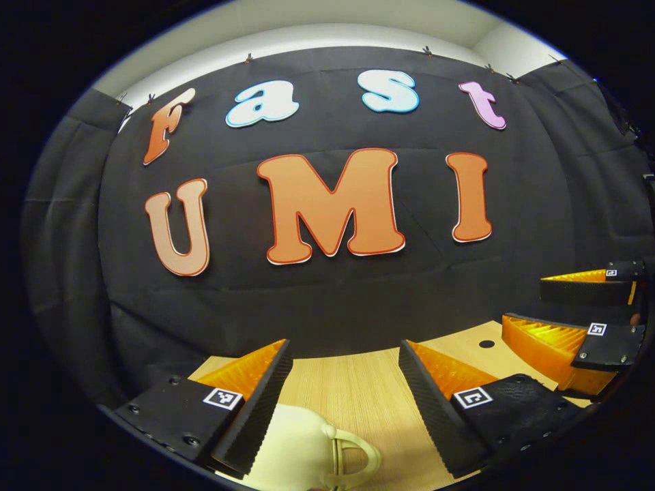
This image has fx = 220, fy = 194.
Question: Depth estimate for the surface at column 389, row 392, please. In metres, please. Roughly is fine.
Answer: Maybe 0.43 metres.

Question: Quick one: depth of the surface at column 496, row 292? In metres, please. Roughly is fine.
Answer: That's 0.62 metres.

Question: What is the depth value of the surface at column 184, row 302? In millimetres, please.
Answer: Estimated at 605 millimetres.

